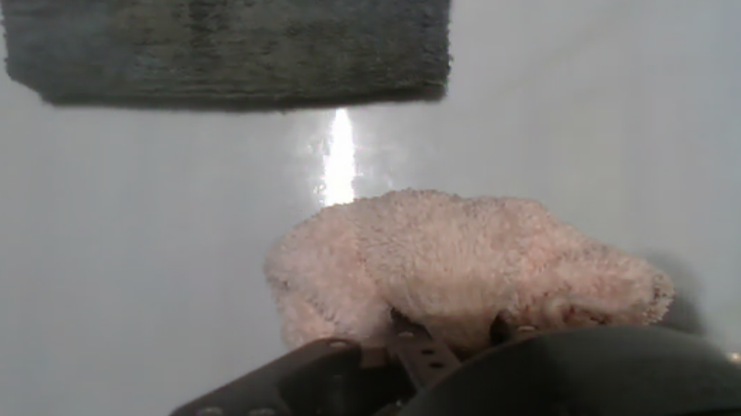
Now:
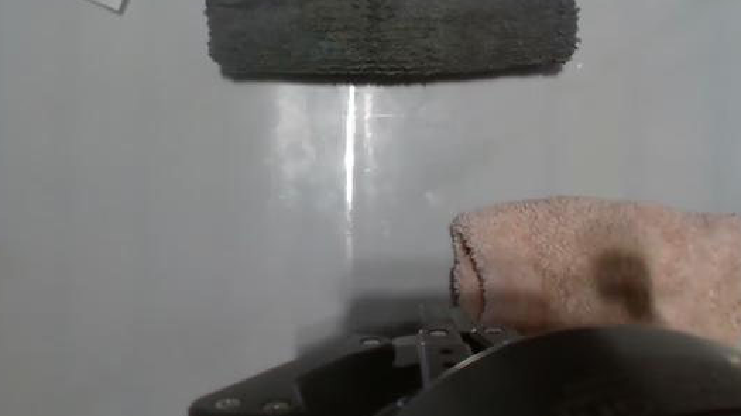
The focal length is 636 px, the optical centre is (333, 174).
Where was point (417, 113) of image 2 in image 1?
[273, 146]
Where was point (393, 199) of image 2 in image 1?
[242, 249]
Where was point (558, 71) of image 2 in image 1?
[441, 96]
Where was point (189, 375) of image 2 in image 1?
out of view
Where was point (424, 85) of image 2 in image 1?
[282, 112]
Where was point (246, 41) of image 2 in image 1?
[47, 56]
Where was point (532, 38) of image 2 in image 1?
[393, 56]
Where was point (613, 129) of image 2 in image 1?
[505, 166]
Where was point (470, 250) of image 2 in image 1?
hidden
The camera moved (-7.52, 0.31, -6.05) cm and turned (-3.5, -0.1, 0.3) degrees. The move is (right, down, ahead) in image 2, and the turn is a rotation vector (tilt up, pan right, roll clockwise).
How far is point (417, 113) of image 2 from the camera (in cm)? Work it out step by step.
Same point in image 1: (273, 146)
Lens distortion: small
Without the rotation = (273, 146) rotated by (3.5, 0.1, -0.3) degrees = (274, 107)
Shift in x = 274 - 417 = -143 px
Pixels from centre = 274 - 333 = -59 px
Depth = (focal length * move right - pixels from centre * move ahead) / shift = (636 * (-7.52) - (-59) * (-6.05)) / (-143) = (-4782.72 - 356.95) / (-143) = -5139.67 / (-143) = 35.9 cm
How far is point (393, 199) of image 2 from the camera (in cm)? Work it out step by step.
Same point in image 1: (242, 249)
Lens distortion: small
Without the rotation = (242, 249) rotated by (3.5, 0.1, -0.3) degrees = (244, 210)
Shift in x = 244 - 393 = -149 px
Pixels from centre = 244 - 333 = -89 px
Depth = (focal length * move right - pixels from centre * move ahead) / shift = (636 * (-7.52) - (-89) * (-6.05)) / (-149) = (-4782.72 - 538.45) / (-149) = -5321.17 / (-149) = 35.7 cm
